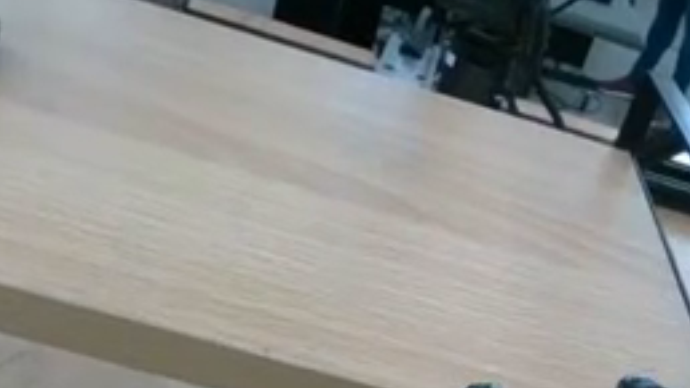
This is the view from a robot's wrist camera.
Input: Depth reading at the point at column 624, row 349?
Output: 20.7 centimetres
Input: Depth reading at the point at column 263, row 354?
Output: 17.2 centimetres
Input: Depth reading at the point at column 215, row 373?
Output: 17.3 centimetres
